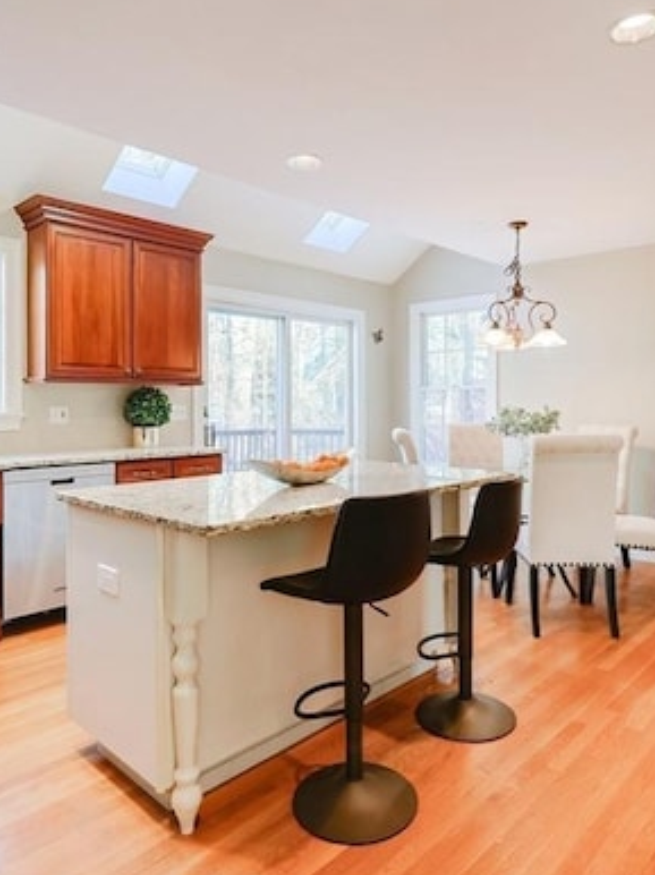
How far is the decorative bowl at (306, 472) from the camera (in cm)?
239.3
